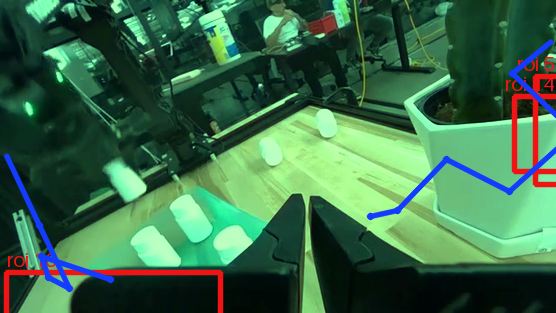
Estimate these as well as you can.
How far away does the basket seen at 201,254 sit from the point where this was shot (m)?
roughly 0.42 meters
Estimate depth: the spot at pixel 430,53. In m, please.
roughly 3.38 meters
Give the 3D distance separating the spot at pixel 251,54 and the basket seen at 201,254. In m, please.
roughly 1.08 meters
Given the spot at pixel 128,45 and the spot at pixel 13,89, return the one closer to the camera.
the spot at pixel 13,89
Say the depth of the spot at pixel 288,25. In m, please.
roughly 3.29 meters
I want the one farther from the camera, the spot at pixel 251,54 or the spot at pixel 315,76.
the spot at pixel 315,76
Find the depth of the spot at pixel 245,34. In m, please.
roughly 3.47 meters
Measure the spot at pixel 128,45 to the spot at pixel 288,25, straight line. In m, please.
roughly 3.04 meters
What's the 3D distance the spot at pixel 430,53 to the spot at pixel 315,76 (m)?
roughly 1.46 meters
